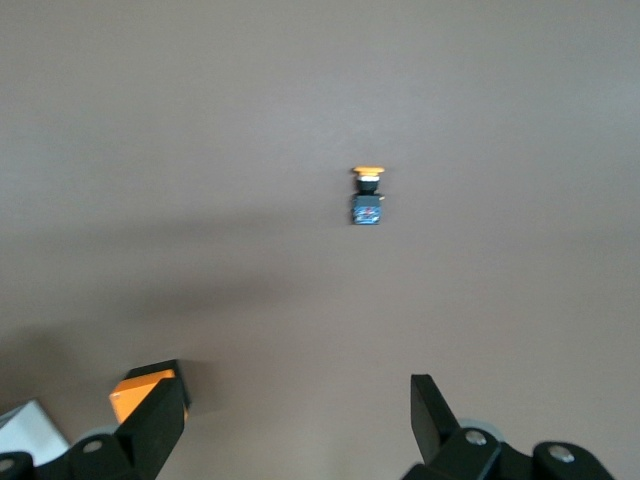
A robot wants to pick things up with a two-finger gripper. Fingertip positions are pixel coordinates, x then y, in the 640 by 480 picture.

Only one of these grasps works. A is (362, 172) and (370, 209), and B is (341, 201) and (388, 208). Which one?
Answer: B

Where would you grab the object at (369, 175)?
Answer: [[346, 194], [386, 196]]

